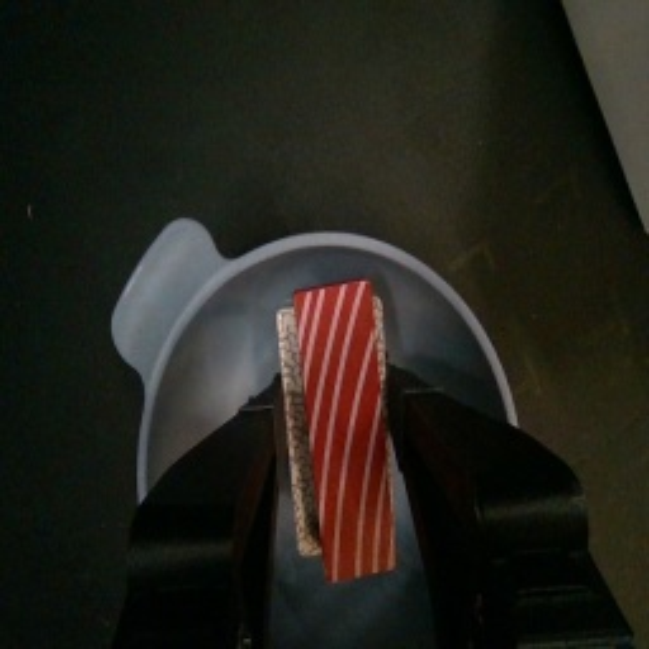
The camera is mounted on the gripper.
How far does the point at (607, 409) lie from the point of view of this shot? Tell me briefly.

Looks like 167 mm.

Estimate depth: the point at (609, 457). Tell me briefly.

About 170 mm from the camera.

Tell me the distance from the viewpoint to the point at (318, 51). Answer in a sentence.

The point at (318, 51) sits about 156 mm away.

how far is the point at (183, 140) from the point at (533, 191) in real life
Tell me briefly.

Roughly 142 mm in a straight line.

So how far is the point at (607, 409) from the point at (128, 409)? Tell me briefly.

Roughly 207 mm.

